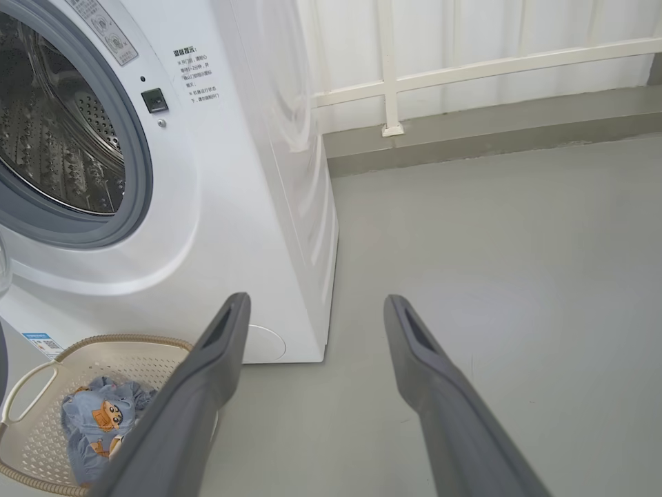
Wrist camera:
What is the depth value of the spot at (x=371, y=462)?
Approx. 450mm
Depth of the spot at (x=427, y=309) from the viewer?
Approx. 634mm
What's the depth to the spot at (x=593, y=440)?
Approx. 423mm
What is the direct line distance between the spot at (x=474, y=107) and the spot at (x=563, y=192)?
Approx. 509mm
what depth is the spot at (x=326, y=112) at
Approx. 1164mm
